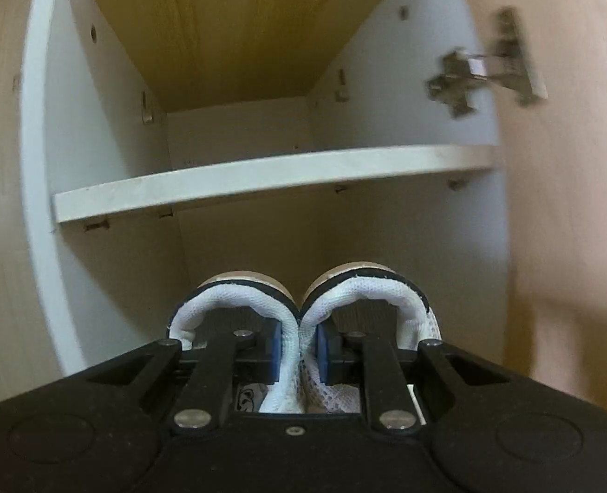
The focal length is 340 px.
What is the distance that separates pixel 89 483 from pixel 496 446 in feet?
0.219

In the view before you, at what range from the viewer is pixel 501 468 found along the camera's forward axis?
0.041 metres

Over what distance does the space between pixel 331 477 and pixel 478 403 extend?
0.035 metres

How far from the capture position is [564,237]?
0.176 meters

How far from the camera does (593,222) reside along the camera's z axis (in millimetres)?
153

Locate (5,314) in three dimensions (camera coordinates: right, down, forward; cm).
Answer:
(-90.1, 21.5, 74.5)

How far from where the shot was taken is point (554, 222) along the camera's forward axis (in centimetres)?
18.2

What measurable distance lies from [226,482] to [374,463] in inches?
0.91

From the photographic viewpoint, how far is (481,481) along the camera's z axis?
40 millimetres

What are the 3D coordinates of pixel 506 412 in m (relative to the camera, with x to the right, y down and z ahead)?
(0.040, 0.033, 0.054)

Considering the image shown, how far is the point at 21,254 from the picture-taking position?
747 millimetres

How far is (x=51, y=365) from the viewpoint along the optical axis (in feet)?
2.549

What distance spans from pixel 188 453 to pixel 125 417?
1.5 cm

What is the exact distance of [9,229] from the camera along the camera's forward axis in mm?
736

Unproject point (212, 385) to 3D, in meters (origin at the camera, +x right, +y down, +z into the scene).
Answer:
(-0.019, 0.030, 0.069)

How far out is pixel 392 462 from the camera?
0.154ft

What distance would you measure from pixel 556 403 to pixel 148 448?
79mm
